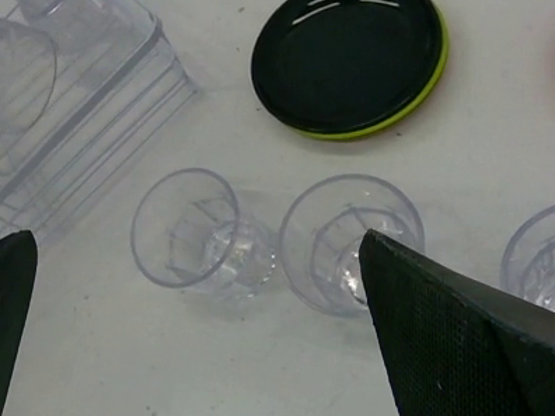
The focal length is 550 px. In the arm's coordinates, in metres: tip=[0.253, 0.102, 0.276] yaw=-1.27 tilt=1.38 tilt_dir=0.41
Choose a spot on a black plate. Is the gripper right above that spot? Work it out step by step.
Black plate: at (348, 53)
Spot straight below the gripper: (396, 349)
Error right in the image ≈ 0.002 m
Error up in the image ≈ 0.221 m
Image right, in the arm's axes = (cos(yaw), sin(yaw)) = (cos(-1.27), sin(-1.27)) = (0.296, -0.955)
Image up, in the arm's axes = (-sin(yaw), cos(yaw)) = (0.955, 0.296)
Move = error right * image right + error up * image up = 0.002 * (0.296, -0.955) + 0.221 * (0.955, 0.296) = (0.212, 0.064) m
New position = tip + move = (0.253, 0.102) + (0.212, 0.064) = (0.465, 0.166) m
Length of the move = sqrt(0.212^2 + 0.064^2) = 0.221 m
Lined up (within 0.02 m)? 0.221 >= 0.02, so no
